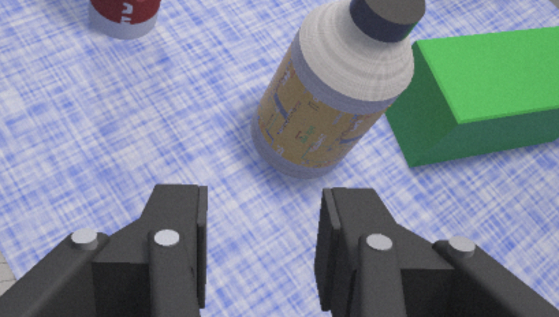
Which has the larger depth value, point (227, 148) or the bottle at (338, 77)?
point (227, 148)
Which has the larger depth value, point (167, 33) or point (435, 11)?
point (435, 11)
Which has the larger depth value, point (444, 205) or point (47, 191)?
point (444, 205)
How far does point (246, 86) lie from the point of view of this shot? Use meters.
0.374
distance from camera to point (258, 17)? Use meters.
0.404
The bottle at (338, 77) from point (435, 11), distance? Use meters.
0.212
